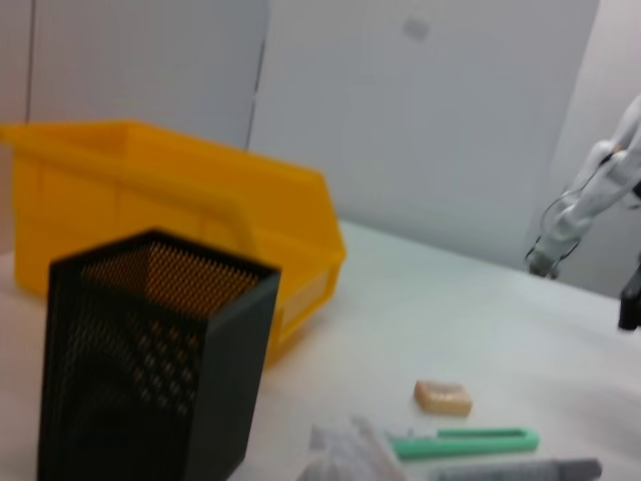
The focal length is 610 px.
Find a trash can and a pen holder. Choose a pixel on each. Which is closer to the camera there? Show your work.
Trash can: at (179, 210), depth ≈ 38.0 cm
Pen holder: at (151, 371), depth ≈ 23.9 cm
Depths: 23.9 < 38.0
Closer: pen holder
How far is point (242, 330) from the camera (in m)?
0.263
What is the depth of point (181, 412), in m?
0.240
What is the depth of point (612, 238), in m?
2.314
